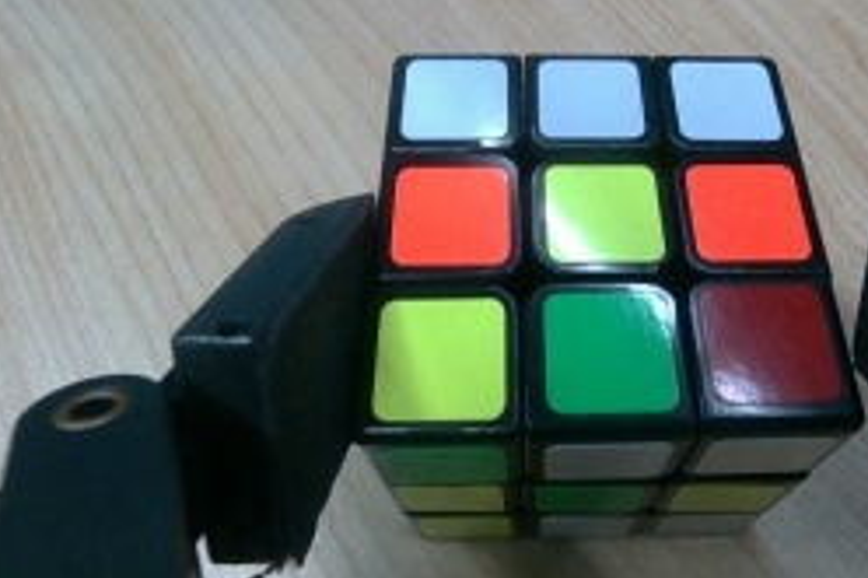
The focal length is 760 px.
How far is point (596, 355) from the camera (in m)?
0.079
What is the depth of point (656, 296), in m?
0.082
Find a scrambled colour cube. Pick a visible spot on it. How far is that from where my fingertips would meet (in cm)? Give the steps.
Where the fingertips would meet: at (605, 261), depth ≈ 11.2 cm
Scrambled colour cube: at (600, 260), depth ≈ 8.4 cm
Forward = object depth − fingertip depth = 8.4 − 11.2 = -2.8 cm
Right of the fingertips ≈ -0.3 cm
Down from the fingertips ≈ -0.2 cm
Distance = √(forward² + right² + down²) = √((-2.8)² + (-0.3)² + (-0.2)²) = 2.8 cm
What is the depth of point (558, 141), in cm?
9.2
